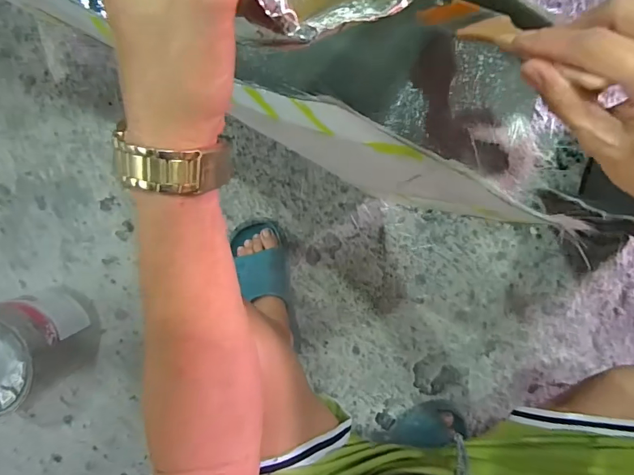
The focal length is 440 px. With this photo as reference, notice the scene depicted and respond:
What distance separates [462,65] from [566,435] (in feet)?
1.504

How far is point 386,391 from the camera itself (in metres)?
0.818

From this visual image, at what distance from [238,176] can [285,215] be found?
0.371ft

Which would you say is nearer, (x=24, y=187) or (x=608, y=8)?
(x=608, y=8)

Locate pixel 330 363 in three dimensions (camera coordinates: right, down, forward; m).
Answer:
(0.025, 0.235, 0.817)

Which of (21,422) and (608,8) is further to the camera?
(21,422)

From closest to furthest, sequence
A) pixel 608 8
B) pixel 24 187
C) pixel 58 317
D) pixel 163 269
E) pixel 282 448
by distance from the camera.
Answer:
pixel 163 269 < pixel 608 8 < pixel 282 448 < pixel 58 317 < pixel 24 187

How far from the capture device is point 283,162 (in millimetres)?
798

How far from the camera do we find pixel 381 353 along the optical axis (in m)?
0.817

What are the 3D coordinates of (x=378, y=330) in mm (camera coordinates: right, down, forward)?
(114, 173, 816)

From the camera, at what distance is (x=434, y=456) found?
1.788ft

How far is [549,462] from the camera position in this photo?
534 millimetres

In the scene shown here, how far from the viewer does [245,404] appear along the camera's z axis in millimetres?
286

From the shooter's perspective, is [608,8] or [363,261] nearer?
[608,8]

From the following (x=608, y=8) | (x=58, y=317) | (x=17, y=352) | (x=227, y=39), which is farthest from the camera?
(x=58, y=317)

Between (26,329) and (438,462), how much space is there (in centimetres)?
59.2

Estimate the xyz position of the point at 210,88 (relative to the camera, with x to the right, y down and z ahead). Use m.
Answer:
(-0.042, -0.059, 0.170)

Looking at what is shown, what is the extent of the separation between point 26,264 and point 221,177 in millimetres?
761

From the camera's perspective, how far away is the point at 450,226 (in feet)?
2.644

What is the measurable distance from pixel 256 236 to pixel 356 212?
0.613 ft

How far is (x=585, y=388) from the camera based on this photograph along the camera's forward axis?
615 mm

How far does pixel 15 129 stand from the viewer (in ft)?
2.508

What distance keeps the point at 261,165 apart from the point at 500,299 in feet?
1.633
